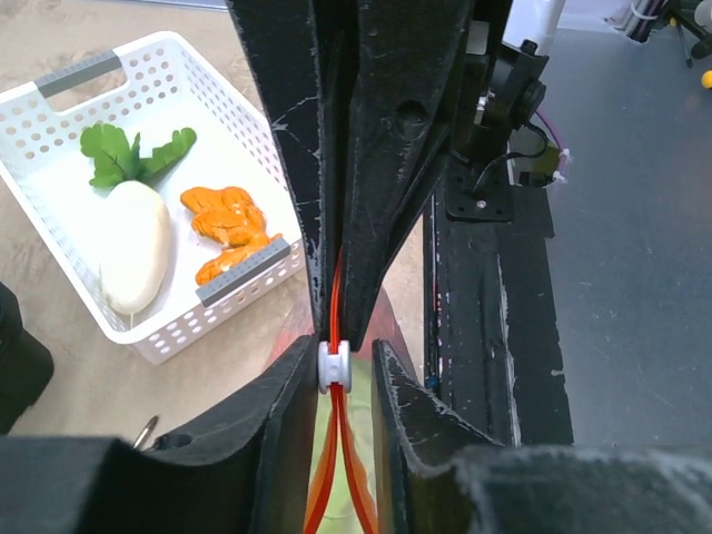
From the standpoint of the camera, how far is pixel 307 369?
11.6cm

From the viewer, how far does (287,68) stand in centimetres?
10.9

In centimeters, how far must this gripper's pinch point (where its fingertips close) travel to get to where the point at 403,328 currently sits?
29.8

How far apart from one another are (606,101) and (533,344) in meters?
0.363

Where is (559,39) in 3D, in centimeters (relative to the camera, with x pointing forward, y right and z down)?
(65.7, 28.3, -31.7)

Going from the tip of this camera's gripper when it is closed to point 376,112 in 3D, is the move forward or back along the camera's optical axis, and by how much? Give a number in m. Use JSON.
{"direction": "back", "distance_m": 0.038}

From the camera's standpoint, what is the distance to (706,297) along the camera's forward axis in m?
0.460

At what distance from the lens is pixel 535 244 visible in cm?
48.3

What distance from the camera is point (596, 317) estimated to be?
0.444 m

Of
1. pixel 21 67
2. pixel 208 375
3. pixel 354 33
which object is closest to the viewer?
pixel 354 33

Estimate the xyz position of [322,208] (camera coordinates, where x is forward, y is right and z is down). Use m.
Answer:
(0.129, -0.009, -0.016)

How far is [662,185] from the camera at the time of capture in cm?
53.1

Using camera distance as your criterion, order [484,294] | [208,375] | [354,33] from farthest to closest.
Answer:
[484,294] → [208,375] → [354,33]

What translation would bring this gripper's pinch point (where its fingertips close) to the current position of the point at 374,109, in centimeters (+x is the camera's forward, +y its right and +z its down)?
(-3.8, 0.8, -6.1)

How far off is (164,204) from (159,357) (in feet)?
0.468

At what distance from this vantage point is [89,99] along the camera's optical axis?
501 mm

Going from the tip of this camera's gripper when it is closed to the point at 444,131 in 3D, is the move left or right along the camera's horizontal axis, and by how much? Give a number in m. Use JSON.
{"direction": "right", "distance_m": 0.026}

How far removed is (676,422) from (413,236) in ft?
0.939

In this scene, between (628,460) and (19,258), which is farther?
(19,258)

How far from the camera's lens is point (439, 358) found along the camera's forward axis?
1.390ft

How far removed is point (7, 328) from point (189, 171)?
9.72 inches

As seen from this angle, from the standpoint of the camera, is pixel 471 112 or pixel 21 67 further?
pixel 21 67

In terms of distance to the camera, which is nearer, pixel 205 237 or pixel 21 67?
pixel 205 237

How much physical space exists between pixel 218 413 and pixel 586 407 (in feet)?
1.301

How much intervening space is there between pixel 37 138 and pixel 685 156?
71.4 cm

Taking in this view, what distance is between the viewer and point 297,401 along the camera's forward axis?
0.097m

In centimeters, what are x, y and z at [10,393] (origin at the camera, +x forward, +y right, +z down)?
(35.2, -25.1, 9.2)
